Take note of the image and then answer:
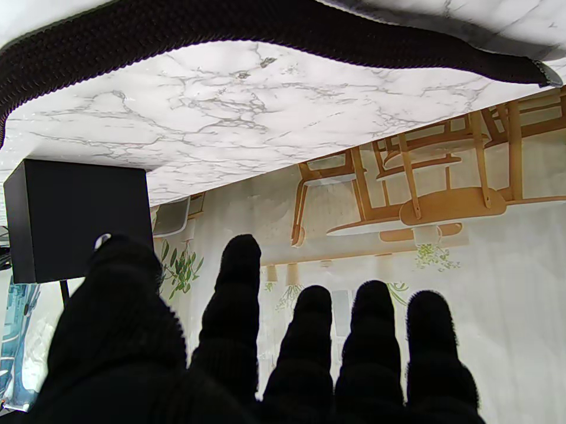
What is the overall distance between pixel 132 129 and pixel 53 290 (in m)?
2.206

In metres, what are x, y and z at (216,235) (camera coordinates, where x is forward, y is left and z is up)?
(0.876, 0.178, -0.064)

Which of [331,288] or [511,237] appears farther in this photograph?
[331,288]

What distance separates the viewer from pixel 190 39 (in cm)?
18.6

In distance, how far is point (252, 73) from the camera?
257 mm

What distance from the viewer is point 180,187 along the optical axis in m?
0.641

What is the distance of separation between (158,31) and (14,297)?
9.610ft

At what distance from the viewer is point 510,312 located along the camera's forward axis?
524mm

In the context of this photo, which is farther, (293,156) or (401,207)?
(401,207)

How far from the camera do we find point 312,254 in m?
0.711

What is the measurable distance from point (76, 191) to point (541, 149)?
729mm

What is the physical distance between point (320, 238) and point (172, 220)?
1.692ft

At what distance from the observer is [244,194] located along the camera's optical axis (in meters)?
0.830

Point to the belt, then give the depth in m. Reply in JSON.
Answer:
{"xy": [227, 26], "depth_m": 0.183}

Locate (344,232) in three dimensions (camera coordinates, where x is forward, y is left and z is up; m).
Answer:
(0.683, -0.132, -0.044)

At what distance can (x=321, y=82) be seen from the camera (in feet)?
0.928

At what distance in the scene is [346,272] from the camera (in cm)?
66.6

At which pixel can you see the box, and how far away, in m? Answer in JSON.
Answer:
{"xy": [75, 219], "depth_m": 0.411}
